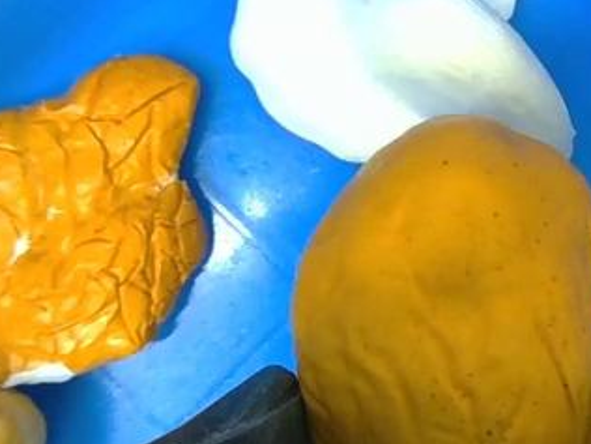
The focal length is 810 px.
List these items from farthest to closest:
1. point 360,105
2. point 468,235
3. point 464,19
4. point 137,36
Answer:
point 137,36, point 360,105, point 464,19, point 468,235

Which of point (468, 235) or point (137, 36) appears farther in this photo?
point (137, 36)

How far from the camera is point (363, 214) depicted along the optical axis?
0.128 meters

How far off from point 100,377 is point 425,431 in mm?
138

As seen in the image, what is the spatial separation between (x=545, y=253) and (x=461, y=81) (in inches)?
3.12

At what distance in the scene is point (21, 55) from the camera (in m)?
0.221

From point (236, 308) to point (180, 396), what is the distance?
0.029 meters

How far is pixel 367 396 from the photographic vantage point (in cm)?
12.1

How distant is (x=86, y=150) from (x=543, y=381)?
0.139 metres

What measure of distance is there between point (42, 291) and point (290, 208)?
2.58 inches

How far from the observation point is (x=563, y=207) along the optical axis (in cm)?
12.5

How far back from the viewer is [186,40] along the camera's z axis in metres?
0.232

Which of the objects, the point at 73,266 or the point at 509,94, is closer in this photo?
the point at 509,94

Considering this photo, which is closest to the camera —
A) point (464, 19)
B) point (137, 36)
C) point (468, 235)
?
point (468, 235)

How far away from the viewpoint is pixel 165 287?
218mm

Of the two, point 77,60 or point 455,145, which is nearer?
point 455,145

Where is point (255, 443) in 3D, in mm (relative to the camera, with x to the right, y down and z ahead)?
(-5, 30, 110)

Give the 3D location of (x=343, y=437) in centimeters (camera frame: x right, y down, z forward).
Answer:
(0.8, 3.4, 12.7)

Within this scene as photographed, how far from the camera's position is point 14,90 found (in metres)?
0.227

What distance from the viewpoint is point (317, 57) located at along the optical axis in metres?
0.211

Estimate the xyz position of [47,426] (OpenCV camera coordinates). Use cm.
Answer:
(-6.6, 5.6, 23.6)

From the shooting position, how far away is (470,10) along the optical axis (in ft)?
0.624

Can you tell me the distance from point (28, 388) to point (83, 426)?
0.017 meters
